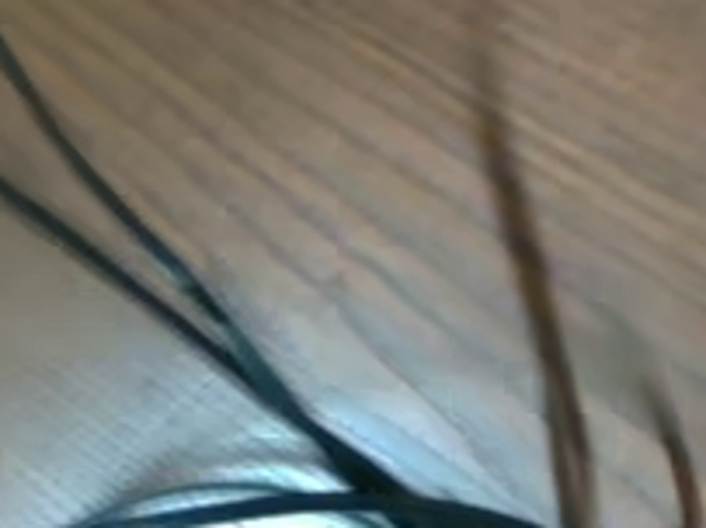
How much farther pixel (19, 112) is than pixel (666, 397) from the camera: 2.5 inches.
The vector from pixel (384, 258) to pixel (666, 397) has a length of 3.3 inches.
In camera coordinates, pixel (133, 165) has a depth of 13.6 inches.
